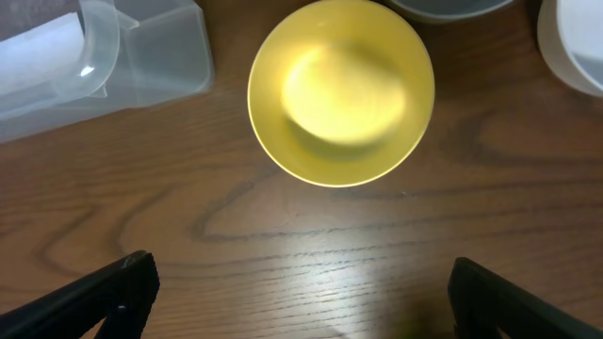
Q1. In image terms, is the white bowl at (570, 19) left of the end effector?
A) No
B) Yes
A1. A

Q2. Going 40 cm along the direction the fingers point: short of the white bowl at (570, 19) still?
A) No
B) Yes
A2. A

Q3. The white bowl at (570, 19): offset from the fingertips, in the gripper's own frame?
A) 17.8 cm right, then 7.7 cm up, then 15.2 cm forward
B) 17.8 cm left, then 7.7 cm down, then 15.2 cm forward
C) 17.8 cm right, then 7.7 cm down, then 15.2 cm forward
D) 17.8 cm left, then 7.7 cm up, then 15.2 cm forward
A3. A

